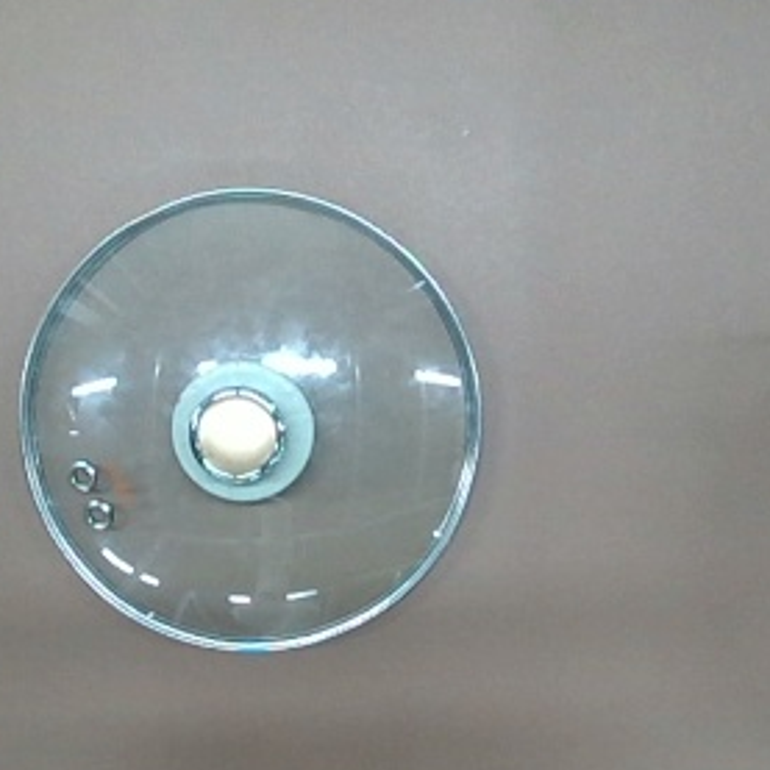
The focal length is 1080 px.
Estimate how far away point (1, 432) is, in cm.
56.8
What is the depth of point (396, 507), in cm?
56.7
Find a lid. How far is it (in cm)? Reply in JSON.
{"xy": [248, 407], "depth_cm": 50.8}
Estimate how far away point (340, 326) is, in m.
0.557
